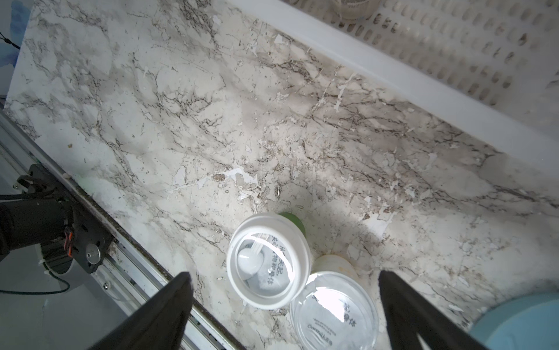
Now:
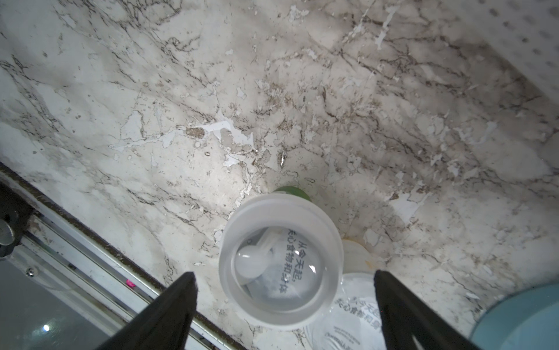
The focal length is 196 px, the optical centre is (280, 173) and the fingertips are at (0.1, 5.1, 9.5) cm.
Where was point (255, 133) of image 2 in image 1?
[258, 174]
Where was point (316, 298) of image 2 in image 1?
[290, 286]
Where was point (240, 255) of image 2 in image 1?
[241, 256]
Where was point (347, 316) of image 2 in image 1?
[324, 310]
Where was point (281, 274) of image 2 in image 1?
[269, 271]
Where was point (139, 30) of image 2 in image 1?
[187, 116]
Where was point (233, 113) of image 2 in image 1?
[243, 162]
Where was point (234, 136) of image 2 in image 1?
[244, 178]
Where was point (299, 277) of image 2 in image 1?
[280, 272]
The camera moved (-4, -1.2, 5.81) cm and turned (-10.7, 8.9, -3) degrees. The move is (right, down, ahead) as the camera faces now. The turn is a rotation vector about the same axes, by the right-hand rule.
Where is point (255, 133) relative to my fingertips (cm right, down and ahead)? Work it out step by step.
In image 1: (258, 174)
Lens distortion: small
Corrected for the turn = (258, 174) rotated by (10.7, -8.9, 3) degrees = (227, 134)
Disparity in x = 227 - 255 = -28 px
Pixels from centre = 227 - 280 = -53 px
Depth = (focal length * move right - pixels from centre * move ahead) / disparity = (196 * (-4) - (-53) * 5.81) / (-28) = (-784 - (-307.93)) / (-28) = -476.07 / (-28) = 17.0 cm
Right of the camera ~ -2.2 cm
Down from the camera ~ -3.3 cm
From the fingertips = (right, down, depth) - fingertips = (-2.2, -3.3, 17.0) - (0.1, 5.1, 9.5) = (-2.3, -8.4, 7.5) cm
Between the fingers? no
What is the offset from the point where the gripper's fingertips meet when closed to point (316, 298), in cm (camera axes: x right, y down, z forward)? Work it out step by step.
In image 1: (290, 286)
Lens distortion: small
Corrected for the turn = (290, 286) rotated by (10.7, -8.9, 3) degrees = (255, 242)
Disparity in x = 255 - 316 = -61 px
Pixels from centre = 255 - 280 = -25 px
Depth = (focal length * move right - pixels from centre * move ahead) / disparity = (196 * (-4) - (-25) * 5.81) / (-61) = (-784 - (-145.25)) / (-61) = -638.75 / (-61) = 10.5 cm
Right of the camera ~ 1.9 cm
Down from the camera ~ 6.2 cm
From the fingertips = (right, down, depth) - fingertips = (1.9, 6.2, 10.5) - (0.1, 5.1, 9.5) = (1.8, 1.1, 1.0) cm
Between the fingers? maybe
